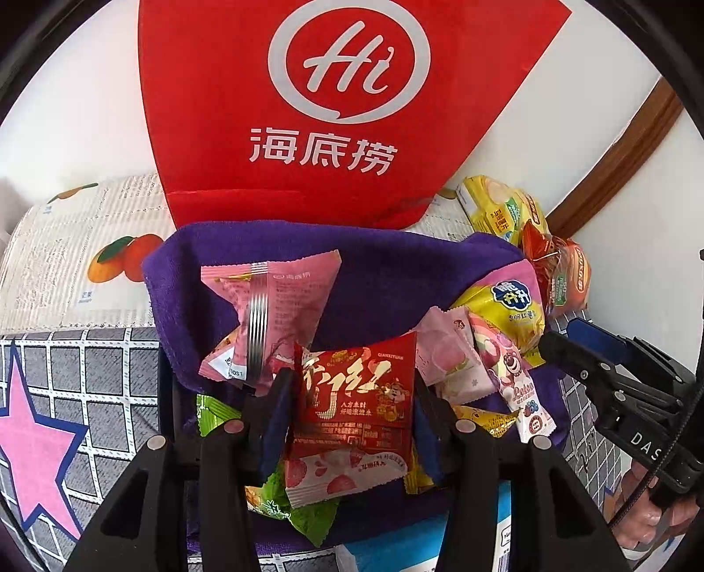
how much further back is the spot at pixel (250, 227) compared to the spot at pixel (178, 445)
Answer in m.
0.108
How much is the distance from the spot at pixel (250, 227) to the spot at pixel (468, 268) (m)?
0.195
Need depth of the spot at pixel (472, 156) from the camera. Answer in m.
0.307
